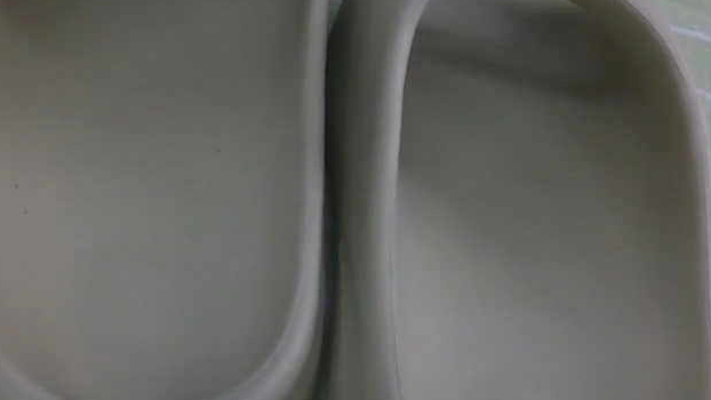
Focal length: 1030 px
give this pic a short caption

close-up of two greyish-beige slides

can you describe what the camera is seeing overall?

it's a close-up of two smooth, greyish-beige items with raised, rounded rims, which look like a pair of slides. they sit side by side and fill nearly the whole view. a bit of pale greenish surface shows at the top right corner.

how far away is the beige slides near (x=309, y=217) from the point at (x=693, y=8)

0.258 metres

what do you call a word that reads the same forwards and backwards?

a palindrome

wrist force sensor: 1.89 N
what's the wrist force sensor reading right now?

1.89 N

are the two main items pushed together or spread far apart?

pushed close together

